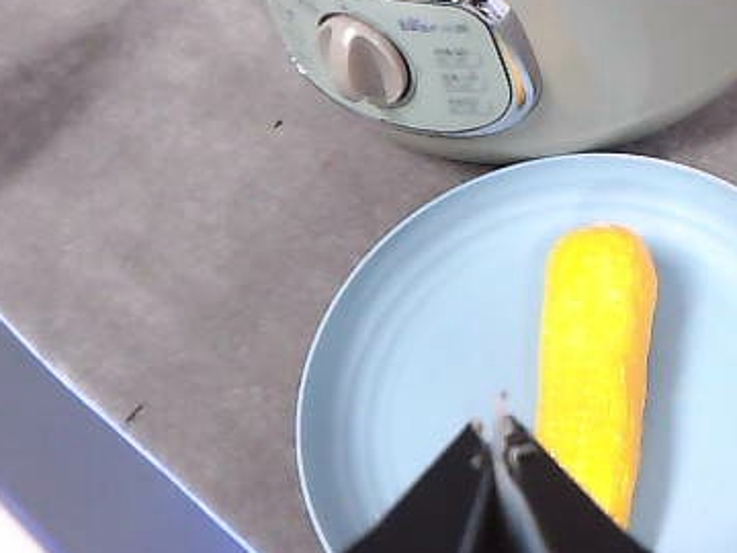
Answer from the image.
Work out how far the spot at pixel (x=349, y=236) is from the camera's viewpoint. Give it in cm. Roughly 41.7 cm
how far away is the spot at pixel (x=654, y=27) from the camera in this shot
Give it in cm. Roughly 32.3 cm
The spot at pixel (x=668, y=228) vs the spot at pixel (x=205, y=175): is the first one farther from the camera? Yes or no? No
quick q: the spot at pixel (x=402, y=3) farther from cam than the spot at pixel (x=256, y=410)? Yes or no? No
